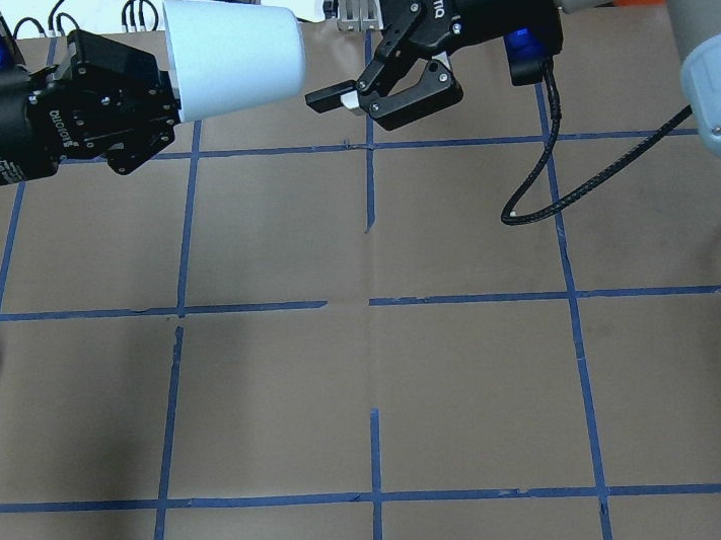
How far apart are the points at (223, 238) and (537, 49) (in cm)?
54.0
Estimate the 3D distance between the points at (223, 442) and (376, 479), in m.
0.183
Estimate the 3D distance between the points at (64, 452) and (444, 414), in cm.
44.6
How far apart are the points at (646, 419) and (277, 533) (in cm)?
43.4
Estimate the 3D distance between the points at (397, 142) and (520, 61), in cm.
48.8
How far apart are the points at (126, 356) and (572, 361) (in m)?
0.540
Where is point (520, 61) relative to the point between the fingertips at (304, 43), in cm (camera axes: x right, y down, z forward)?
15.3, 1.3, -0.1
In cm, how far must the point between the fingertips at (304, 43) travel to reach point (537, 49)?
16.6
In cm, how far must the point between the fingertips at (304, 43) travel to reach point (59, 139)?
18.3
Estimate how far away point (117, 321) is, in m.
0.897
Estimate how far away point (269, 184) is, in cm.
96.2
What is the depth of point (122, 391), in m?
0.854
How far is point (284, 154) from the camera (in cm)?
98.5
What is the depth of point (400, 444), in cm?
80.6
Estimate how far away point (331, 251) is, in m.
0.916
